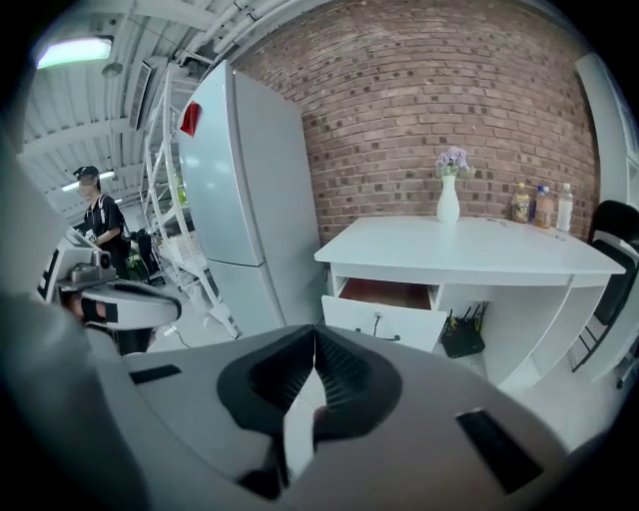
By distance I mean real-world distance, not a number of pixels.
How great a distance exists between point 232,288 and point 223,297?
227 millimetres

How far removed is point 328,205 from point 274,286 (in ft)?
2.014

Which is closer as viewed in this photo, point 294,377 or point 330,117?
point 294,377

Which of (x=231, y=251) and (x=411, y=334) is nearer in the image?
(x=411, y=334)

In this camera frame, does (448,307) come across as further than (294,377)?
Yes

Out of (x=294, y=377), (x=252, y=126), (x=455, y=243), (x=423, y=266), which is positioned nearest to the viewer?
(x=294, y=377)

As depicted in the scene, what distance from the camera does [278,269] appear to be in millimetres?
653

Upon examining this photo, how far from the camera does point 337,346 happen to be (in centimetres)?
7.5

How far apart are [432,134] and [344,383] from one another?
993 mm

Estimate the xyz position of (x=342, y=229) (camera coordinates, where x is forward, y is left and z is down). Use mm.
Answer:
(970, -165, -154)

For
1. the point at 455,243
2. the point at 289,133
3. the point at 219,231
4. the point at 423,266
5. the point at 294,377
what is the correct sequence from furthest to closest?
the point at 289,133 > the point at 219,231 > the point at 455,243 > the point at 423,266 > the point at 294,377

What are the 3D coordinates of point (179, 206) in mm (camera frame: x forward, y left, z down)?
(655, 777, -262)

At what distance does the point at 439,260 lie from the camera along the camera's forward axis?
289mm

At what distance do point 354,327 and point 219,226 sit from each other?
632mm

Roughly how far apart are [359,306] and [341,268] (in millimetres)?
135

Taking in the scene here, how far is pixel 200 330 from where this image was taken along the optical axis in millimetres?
1107

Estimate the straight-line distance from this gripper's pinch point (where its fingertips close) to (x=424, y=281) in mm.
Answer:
371

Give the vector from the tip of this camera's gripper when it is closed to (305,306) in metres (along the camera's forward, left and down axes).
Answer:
(0.762, 0.068, 0.271)

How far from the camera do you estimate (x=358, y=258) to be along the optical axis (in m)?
0.364

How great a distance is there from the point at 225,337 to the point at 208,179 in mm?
1170

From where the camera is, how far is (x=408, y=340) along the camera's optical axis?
12.04 inches

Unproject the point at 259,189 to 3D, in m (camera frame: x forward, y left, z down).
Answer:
(0.530, 0.222, -0.242)

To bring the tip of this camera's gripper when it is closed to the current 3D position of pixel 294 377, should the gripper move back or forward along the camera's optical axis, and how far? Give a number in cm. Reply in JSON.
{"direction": "back", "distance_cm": 2.9}

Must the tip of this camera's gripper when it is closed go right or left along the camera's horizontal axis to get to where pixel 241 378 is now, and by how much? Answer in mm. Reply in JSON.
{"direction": "left", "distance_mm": 21}

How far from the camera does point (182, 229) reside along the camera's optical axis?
27.72 inches

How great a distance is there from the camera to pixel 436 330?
0.865ft

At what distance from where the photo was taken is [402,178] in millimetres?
696
